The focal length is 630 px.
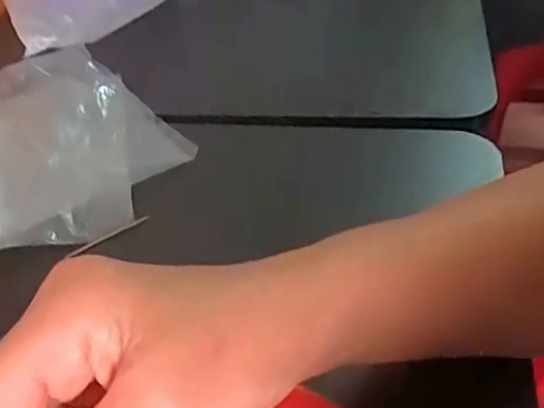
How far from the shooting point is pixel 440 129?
455mm

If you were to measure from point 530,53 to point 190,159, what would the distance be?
86.5 centimetres

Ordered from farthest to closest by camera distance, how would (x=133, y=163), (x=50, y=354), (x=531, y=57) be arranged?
1. (x=531, y=57)
2. (x=133, y=163)
3. (x=50, y=354)

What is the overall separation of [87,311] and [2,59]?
43.2 centimetres

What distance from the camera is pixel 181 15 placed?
642 mm

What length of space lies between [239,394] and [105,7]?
1.555ft

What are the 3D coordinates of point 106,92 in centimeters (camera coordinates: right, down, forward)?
(-13.3, -9.0, 50.2)

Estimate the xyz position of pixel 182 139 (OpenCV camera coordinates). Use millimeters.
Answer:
(-66, -48, 464)

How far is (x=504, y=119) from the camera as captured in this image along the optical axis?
1.431 m

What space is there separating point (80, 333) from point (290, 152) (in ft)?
1.086

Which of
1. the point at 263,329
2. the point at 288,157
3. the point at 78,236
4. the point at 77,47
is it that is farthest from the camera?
the point at 77,47

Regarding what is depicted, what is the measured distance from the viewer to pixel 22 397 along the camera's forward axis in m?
0.182

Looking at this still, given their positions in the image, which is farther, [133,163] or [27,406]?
[133,163]

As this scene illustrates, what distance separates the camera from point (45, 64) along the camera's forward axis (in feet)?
1.770

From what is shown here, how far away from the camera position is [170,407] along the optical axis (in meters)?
0.180

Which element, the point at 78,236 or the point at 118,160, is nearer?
the point at 78,236

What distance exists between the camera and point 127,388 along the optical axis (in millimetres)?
179

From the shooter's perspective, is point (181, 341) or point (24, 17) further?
point (24, 17)

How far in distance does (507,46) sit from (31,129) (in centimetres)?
82.6

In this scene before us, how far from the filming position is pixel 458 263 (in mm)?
280

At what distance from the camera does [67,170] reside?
1.445 feet

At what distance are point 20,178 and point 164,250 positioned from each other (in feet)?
0.367

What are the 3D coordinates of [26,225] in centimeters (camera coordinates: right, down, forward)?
(-15.7, 1.4, 39.9)
